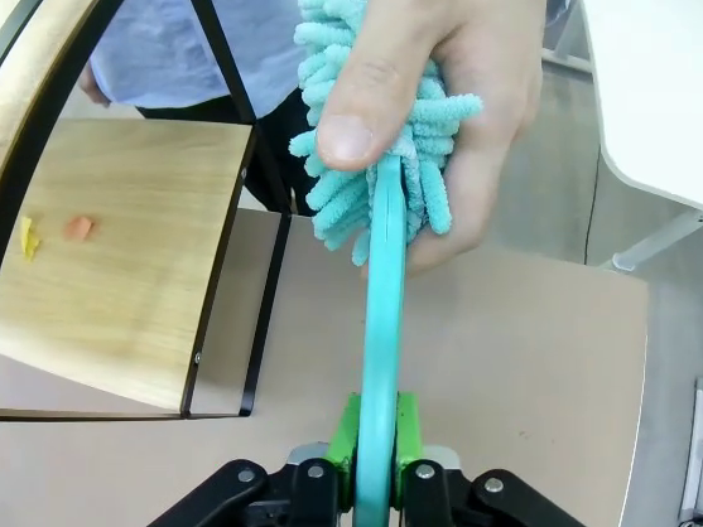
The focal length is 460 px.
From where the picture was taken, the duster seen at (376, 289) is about 0.123 meters away.
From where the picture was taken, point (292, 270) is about 0.451 meters away.
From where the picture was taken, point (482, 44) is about 0.137 meters away.
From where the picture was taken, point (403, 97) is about 0.121 meters away.
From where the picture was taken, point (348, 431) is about 0.119 meters away.
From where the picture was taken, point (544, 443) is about 0.367 meters away.
